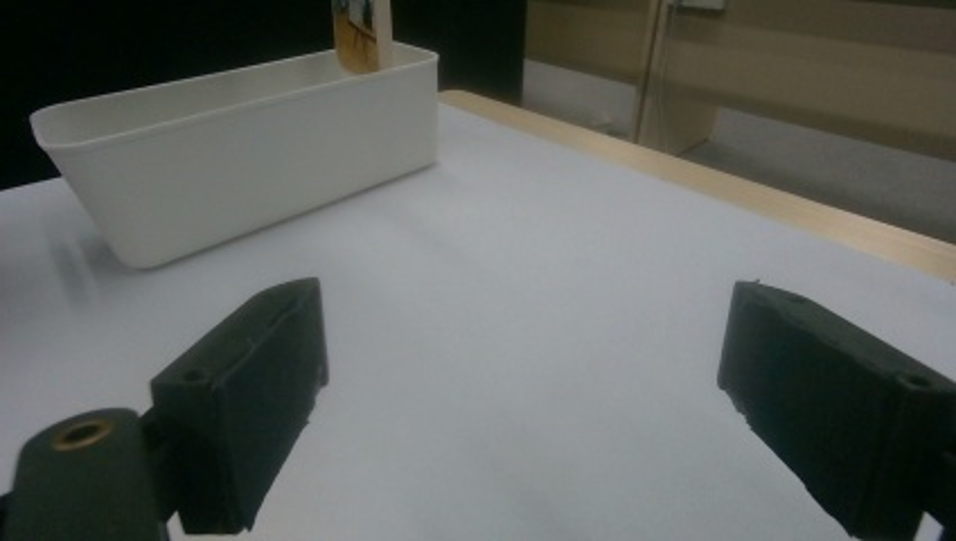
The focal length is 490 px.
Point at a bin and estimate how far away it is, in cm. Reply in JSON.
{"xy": [246, 140], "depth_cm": 32.9}
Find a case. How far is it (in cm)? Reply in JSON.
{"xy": [364, 34], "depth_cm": 38.2}
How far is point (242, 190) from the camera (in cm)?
34.3
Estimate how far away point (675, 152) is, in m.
2.01
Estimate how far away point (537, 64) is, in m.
2.55
